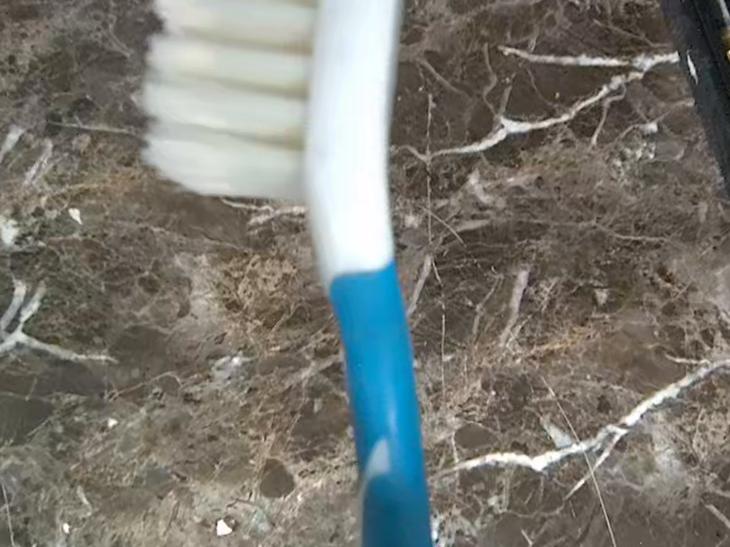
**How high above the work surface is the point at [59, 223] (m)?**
Measured up from the work surface, the point at [59, 223] is at 0.00 m.

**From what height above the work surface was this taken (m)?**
The lens's height over the work surface is 0.30 m.

